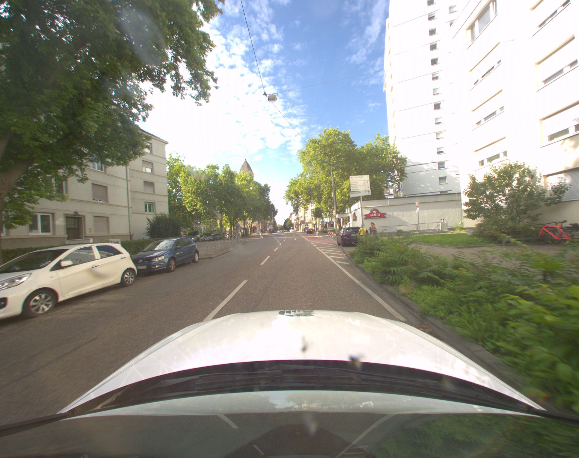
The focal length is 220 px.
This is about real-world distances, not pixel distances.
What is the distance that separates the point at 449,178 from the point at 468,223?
29562 millimetres

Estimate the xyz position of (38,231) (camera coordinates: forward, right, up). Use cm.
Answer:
(1582, -1865, -24)

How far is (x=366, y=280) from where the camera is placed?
20.5 feet

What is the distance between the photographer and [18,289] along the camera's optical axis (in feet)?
14.1

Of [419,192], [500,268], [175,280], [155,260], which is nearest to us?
[500,268]

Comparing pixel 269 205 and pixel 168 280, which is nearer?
pixel 168 280

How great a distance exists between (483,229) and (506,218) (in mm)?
1025

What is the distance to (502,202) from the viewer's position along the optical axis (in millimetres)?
11833

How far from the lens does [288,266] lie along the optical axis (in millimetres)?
8942

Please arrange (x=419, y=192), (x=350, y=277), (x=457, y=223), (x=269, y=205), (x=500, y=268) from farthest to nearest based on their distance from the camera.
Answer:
(x=269, y=205) → (x=419, y=192) → (x=457, y=223) → (x=350, y=277) → (x=500, y=268)

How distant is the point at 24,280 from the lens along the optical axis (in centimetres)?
444

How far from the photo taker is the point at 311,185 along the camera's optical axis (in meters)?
33.8

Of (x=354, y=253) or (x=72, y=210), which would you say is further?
(x=72, y=210)

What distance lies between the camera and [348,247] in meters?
14.9

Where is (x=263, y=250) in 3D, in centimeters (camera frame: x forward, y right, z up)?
(1617, -223, -167)

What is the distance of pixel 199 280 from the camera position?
22.6 feet

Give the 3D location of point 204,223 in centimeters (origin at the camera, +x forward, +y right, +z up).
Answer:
(6204, -2553, 133)

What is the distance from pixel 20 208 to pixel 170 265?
6.47 meters

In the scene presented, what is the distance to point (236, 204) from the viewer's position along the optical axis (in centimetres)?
5362

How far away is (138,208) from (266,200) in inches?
1778

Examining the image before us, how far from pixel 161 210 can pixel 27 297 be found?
33273 millimetres

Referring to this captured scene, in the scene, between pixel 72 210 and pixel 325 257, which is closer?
pixel 325 257

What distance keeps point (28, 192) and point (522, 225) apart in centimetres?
2173
